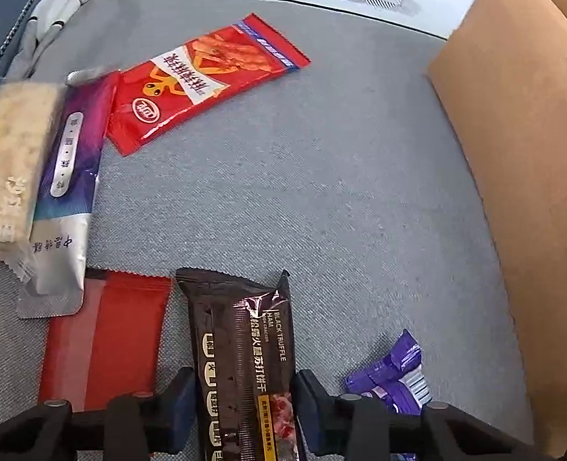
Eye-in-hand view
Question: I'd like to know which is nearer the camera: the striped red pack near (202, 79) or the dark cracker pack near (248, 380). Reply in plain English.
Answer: That would be the dark cracker pack.

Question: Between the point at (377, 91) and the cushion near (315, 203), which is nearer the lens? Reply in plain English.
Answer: The cushion near (315, 203).

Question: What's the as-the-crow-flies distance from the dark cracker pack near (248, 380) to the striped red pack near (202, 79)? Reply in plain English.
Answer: About 18.2 cm.

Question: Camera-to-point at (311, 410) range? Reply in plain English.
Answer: Roughly 10.8 cm from the viewpoint.

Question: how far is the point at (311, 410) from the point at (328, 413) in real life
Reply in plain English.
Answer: About 1.2 cm.

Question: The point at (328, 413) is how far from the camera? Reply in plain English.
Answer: Approximately 9.7 cm.

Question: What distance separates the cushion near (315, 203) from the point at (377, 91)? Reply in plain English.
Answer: approx 11.9 cm

